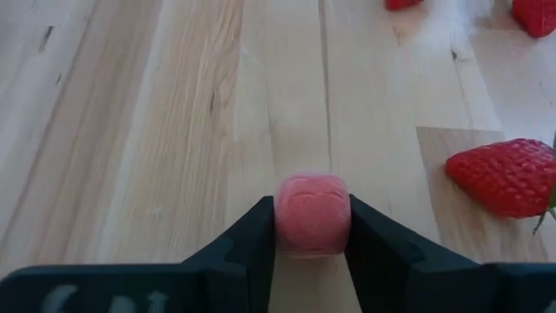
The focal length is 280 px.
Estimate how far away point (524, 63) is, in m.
0.160
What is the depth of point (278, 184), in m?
0.118
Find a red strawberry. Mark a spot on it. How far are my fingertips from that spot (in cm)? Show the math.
Where the fingertips would meet: at (306, 208), depth ≈ 11.0 cm
Red strawberry: at (502, 172), depth ≈ 10.6 cm
Forward = object depth − fingertip depth = 10.6 − 11.0 = -0.4 cm
Right of the fingertips ≈ 7.4 cm
Down from the fingertips ≈ -1.4 cm
Straight-line distance = √(forward² + right² + down²) = √((-0.4)² + 7.4² + (-1.4)²) = 7.5 cm
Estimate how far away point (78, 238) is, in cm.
10.2
